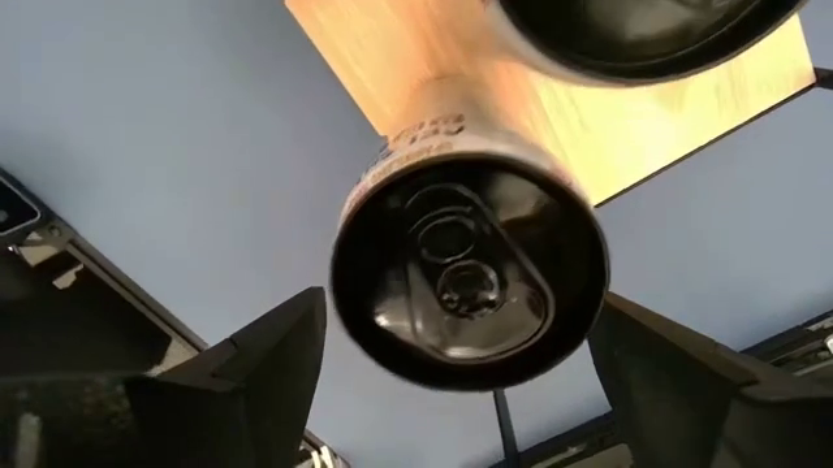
Input: Is the dark-topped can at pixel x=470, y=271 within a radius of 60 mm around the gripper fingertips? Answer yes or no.
Output: yes
